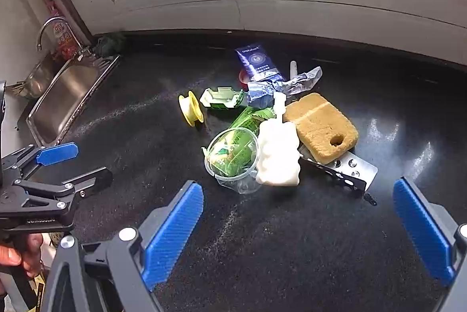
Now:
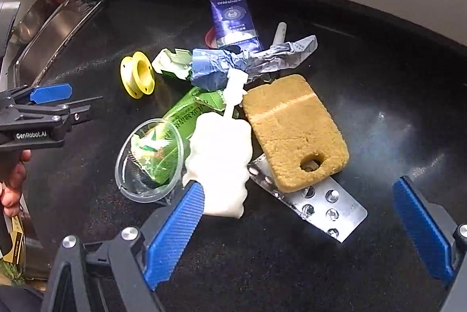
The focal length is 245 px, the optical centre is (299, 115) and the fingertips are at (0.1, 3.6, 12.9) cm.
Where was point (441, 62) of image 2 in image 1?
[407, 69]
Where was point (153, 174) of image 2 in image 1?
[226, 170]
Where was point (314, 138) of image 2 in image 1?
[335, 127]
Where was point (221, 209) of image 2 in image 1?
[286, 179]
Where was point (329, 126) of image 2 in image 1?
[342, 118]
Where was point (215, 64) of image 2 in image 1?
[264, 90]
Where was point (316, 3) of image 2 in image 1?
[315, 44]
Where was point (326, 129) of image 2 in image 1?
[341, 120]
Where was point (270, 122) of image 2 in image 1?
[305, 122]
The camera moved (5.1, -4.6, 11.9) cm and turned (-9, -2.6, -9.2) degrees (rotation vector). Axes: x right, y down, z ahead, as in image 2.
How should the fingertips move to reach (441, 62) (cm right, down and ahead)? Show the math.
Match in image 1: (407, 69)
Lens distortion: too large to triangulate
Estimated depth ≈ 25.7 cm
Right of the camera ≈ 17.3 cm
Down from the camera ≈ -6.4 cm
Offset = (right, down, depth) - fingertips = (17.3, -6.4, 25.7) - (0.1, 3.6, 12.9) = (17.2, -10.0, 12.8) cm
Would the fingertips close on that exact spot? no
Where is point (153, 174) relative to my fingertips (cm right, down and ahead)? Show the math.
Match in image 1: (226, 170)
Lens distortion: too large to triangulate
Estimated depth ≈ 19.6 cm
Right of the camera ≈ -13.8 cm
Down from the camera ≈ 5.6 cm
Offset = (right, down, depth) - fingertips = (-13.8, 5.6, 19.6) - (0.1, 3.6, 12.9) = (-13.9, 2.0, 6.7) cm
Would the fingertips close on that exact spot? no
